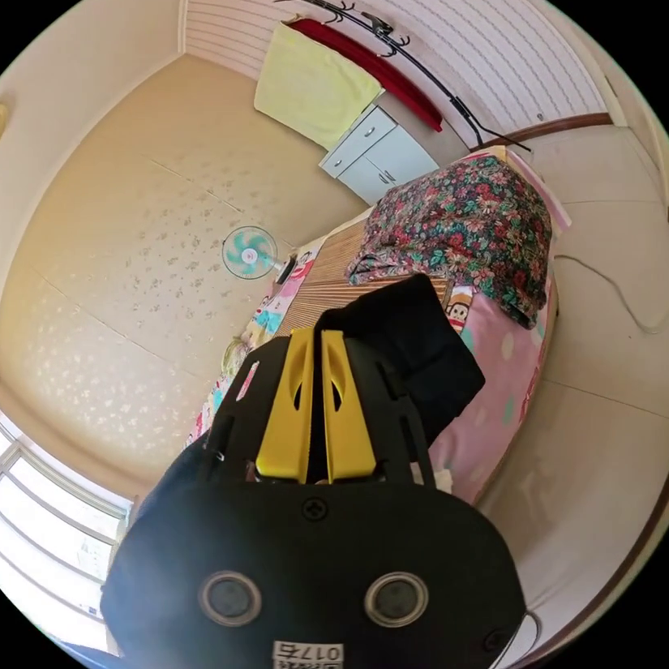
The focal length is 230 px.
From the camera, how far is pixel (137, 350)? A rough figure will do.
Answer: 4 ft
depth of pixel (425, 268)
A rough figure will do.
Answer: 1 ft
What's the range from the camera to pixel (192, 415)? A rough figure will do.
Answer: 5 ft
Is pixel (365, 140) nearer to the camera than pixel (311, 169), or the other way round?
Answer: Pixel (365, 140)
Depth reading at pixel (472, 286)? A rough figure will do.
Answer: 1 ft
Report the depth value at pixel (182, 202). A rough figure will do.
Answer: 4 ft
I need the actual distance from pixel (182, 202) to pixel (365, 140), not the on-screen one. A rough figure will do.
Answer: 4 ft
I need the actual distance from pixel (472, 286) to pixel (311, 169), not the on-screen one. A rough figure will do.
Answer: 6 ft
